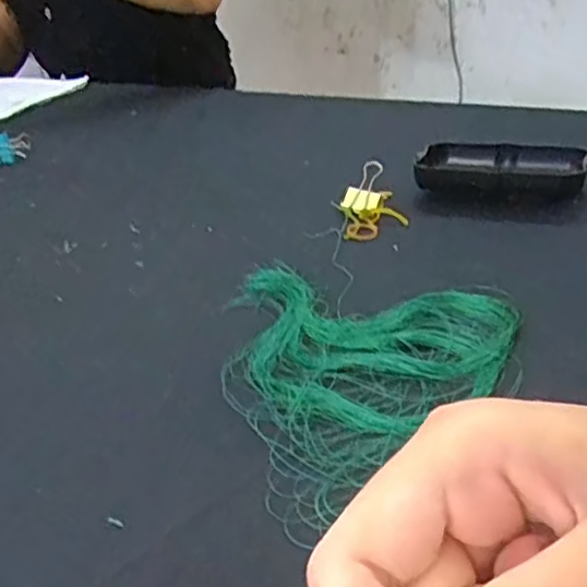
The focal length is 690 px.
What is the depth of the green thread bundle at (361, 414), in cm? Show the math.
Edges: (221, 375), (502, 375)
Actual size: about 13.7 cm
Size in pixels = 502 - 221 = 281 px
Distance = focal length * actual size / size in pixels = 690 * 13.7 / 281 = 33.6 cm
